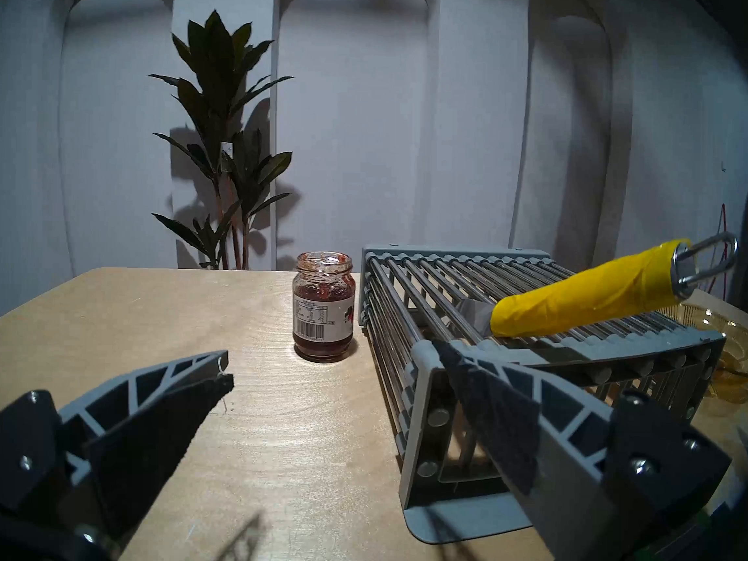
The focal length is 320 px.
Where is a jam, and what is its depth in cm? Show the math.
Location: (324, 284)
Opposite edges: (322, 360), (324, 251)
Apparent size = √((324 - 322)² + (360 - 251)²) = 109 px
Physical size ≈ 10.0 cm
Distance = focal length · physical size / apparent size = 320 · 10.0 / 109 = 29.4 cm
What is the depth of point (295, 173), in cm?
173.9
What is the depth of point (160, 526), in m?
0.131
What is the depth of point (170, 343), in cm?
30.2
